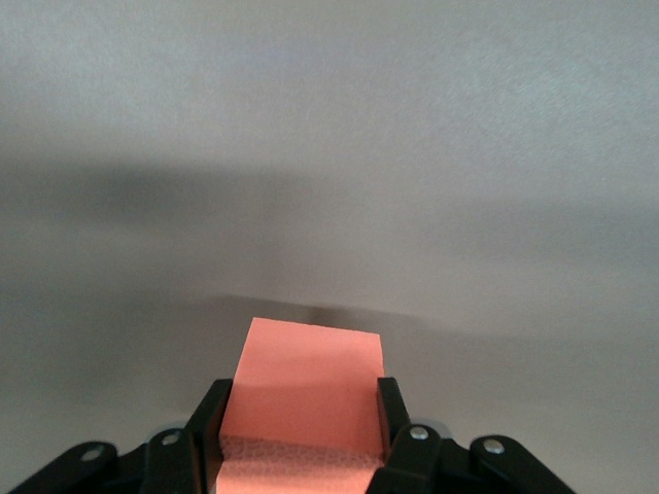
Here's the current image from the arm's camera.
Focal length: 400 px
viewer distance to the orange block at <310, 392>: 5.5 inches
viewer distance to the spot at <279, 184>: 8.4 inches
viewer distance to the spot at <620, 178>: 8.0 inches
